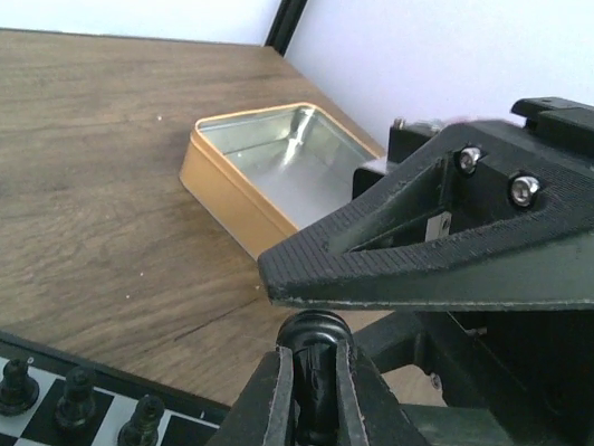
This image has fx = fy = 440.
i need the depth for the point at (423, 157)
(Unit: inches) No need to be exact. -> 5 inches
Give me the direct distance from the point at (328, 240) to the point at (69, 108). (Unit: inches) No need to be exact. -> 16 inches
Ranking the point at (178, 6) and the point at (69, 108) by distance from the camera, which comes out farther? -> the point at (178, 6)
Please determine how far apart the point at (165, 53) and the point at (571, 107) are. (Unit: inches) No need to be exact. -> 22 inches
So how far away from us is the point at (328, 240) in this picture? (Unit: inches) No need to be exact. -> 4 inches
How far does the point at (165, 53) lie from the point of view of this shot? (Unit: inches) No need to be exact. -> 23 inches
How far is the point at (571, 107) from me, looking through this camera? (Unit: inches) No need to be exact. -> 5 inches
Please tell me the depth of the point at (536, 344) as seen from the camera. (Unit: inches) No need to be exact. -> 5 inches
